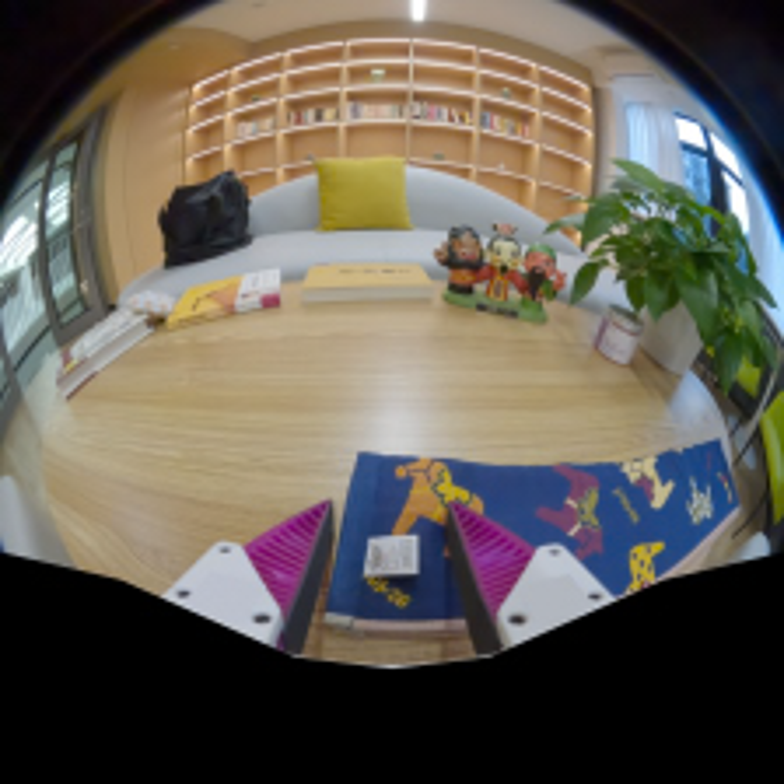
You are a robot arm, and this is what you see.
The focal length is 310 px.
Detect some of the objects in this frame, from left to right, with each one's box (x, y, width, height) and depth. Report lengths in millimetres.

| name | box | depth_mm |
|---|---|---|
| gray sofa | [119, 168, 507, 144] | 1045 |
| black bag | [158, 172, 94, 94] | 809 |
| yellow book | [164, 270, 116, 59] | 463 |
| white book | [234, 270, 46, 42] | 476 |
| yellow book | [301, 262, 133, 39] | 461 |
| yellow pillow | [315, 158, 98, 73] | 1106 |
| blue patterned cloth | [326, 441, 412, 182] | 170 |
| colorful cartoon figurine | [434, 224, 49, 84] | 421 |
| colorful cartoon figurine | [476, 224, 46, 94] | 408 |
| colorful cartoon figurine | [518, 242, 49, 80] | 412 |
| white tin can | [595, 304, 49, 60] | 350 |

